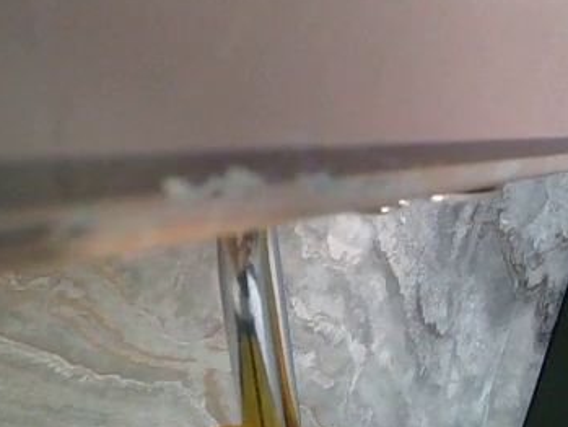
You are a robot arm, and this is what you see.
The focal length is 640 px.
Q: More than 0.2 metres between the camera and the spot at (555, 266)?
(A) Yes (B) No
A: A
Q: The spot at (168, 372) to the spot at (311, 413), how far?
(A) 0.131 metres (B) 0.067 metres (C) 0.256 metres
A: B
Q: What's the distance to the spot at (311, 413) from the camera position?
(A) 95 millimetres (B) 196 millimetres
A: B
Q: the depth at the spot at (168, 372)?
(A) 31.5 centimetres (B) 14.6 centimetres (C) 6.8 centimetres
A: B
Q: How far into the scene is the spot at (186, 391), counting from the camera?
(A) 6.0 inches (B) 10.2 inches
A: A
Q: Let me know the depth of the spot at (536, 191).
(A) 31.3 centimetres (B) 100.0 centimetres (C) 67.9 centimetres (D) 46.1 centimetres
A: A
